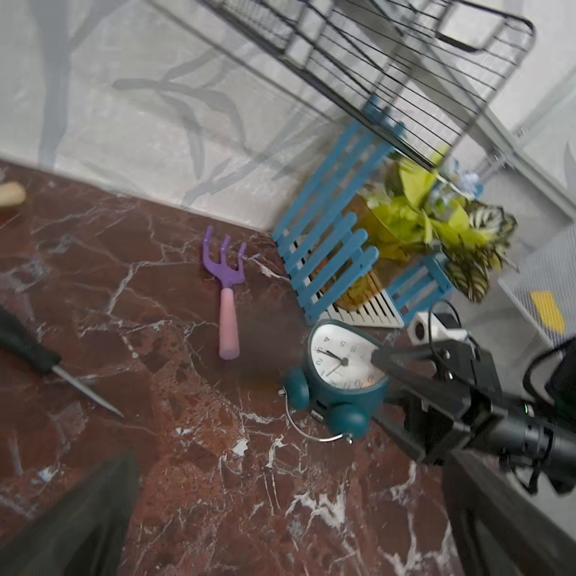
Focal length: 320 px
(1) Sweeping the alarm away from the pink handle means moving it which way in the image, left or right? Return JSON.
Solution: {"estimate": "right"}
(2) Loading items starting from the right side of the image, is the alarm loaded before or after the pink handle? Return JSON.
Solution: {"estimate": "before"}
(3) A gripper starting at the camera moves straight at a fixed speed. Which of the pink handle or the alarm takes more time to reach? Return JSON.
Solution: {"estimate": "the pink handle"}
(4) Suppose someone insists the alarm is not closer to the camera than the pink handle. Are they wrong or right? Return JSON.
Solution: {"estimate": "wrong"}
